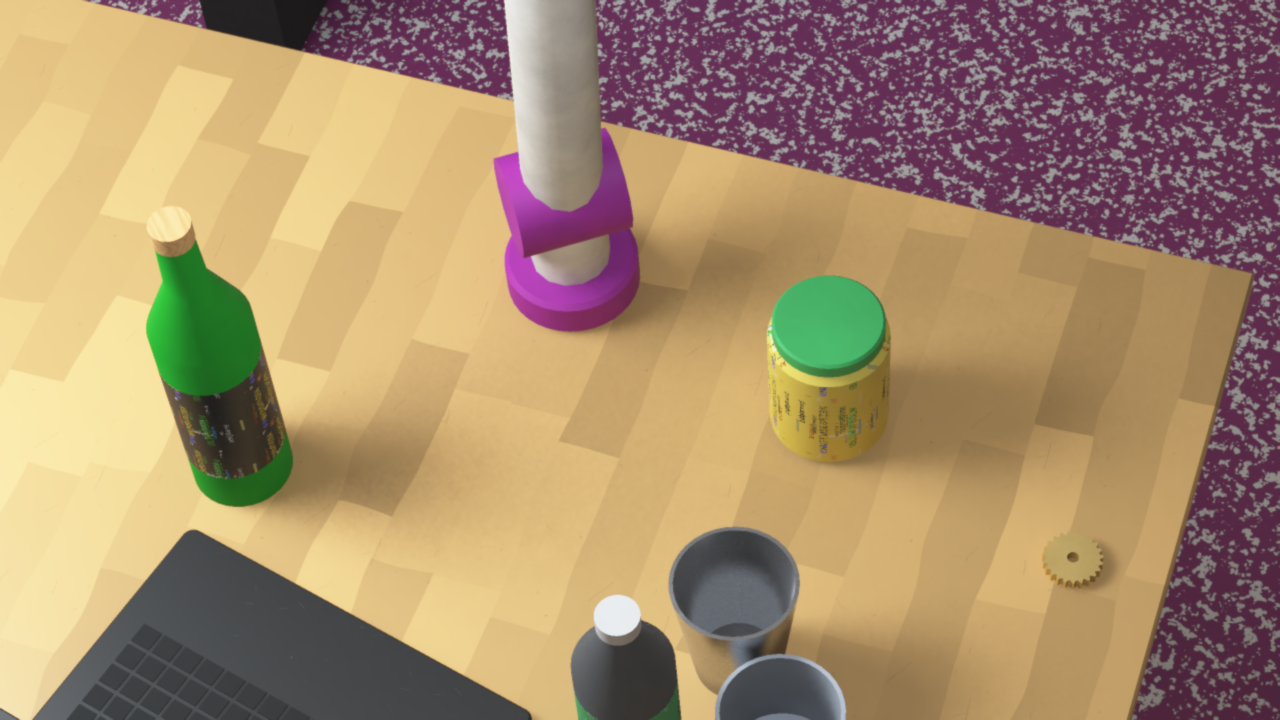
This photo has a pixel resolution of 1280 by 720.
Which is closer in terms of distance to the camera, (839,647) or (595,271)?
(839,647)

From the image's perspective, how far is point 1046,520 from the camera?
7.140 ft

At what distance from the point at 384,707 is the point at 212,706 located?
12.3cm

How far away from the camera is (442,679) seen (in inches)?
83.30

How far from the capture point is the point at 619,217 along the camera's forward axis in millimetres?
2212

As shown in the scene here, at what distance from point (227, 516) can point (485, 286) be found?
0.278 meters

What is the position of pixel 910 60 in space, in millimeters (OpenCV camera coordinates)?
(301, -333, 3298)

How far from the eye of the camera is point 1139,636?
211.8 centimetres

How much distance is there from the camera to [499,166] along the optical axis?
220.4 centimetres

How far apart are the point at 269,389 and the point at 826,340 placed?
0.404 metres

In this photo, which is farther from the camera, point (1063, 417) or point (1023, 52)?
point (1023, 52)

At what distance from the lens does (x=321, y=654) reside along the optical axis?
6.998ft

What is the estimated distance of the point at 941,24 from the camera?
332.5 centimetres

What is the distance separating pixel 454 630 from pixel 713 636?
0.761 ft

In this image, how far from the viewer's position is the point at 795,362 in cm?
212.2

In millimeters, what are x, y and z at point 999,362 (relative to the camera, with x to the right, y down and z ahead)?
(273, 2, 2258)
